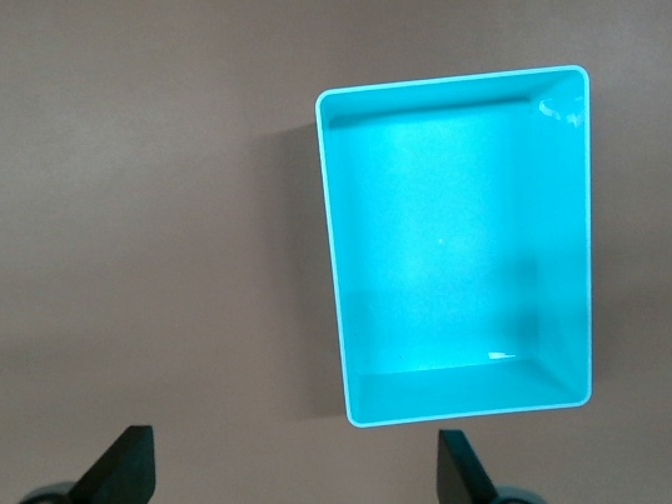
Input: Say the depth of pixel (426,399). (Unit: cm) Answer in JSON.
Output: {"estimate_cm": 49.9}
Input: How much distance separates the camera from pixel (255,245), in cm? Answer in JSON.
Output: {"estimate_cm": 53.7}
Input: Determine whether pixel (38,211) is located at a distance greater than 30cm from the camera. Answer in JSON.
Output: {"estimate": true}
Input: Camera-to-pixel (108,20) range, in cm? Answer in JSON.
Output: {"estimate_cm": 50.2}
Input: how far away is pixel (70,143) from the camera in this shot
(Unit: cm) Answer in JSON.
Output: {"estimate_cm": 52.0}
Input: depth of pixel (482,375)
(Unit: cm) Answer in JSON.
Output: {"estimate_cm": 53.5}
